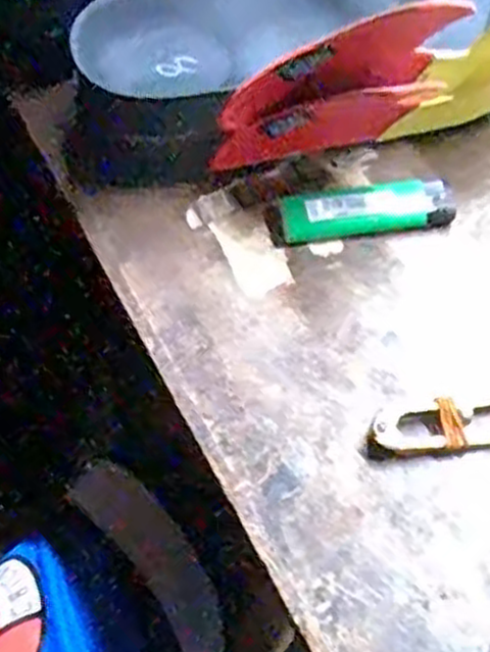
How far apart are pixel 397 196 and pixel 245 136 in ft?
0.245

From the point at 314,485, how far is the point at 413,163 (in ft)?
0.565

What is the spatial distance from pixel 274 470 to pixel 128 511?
15.0 cm

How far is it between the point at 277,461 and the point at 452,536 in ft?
0.251

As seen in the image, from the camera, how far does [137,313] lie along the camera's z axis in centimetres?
36.6

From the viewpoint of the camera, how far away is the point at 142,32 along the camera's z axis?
0.381m

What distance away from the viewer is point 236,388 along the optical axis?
346 mm

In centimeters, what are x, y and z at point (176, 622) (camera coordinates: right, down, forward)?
(-3.9, 16.5, 44.5)

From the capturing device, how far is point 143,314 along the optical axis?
365 mm

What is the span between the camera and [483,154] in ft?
1.330

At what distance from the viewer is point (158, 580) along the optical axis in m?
0.448

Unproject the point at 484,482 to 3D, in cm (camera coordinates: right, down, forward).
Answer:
(9.8, 6.3, 32.4)

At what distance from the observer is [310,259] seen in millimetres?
378

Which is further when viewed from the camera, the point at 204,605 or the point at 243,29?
the point at 204,605

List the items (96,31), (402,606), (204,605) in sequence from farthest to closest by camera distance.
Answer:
(204,605), (96,31), (402,606)

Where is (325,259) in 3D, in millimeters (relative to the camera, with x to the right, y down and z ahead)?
(37, -30, 377)

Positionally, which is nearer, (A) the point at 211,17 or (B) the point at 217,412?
(B) the point at 217,412

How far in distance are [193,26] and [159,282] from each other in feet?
0.389

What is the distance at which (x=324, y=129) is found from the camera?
37.3 cm

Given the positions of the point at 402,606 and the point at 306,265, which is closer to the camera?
the point at 402,606

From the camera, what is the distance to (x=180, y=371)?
35.1 cm

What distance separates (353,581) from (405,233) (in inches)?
6.49

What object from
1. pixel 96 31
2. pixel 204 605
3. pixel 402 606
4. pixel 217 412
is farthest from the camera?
pixel 204 605
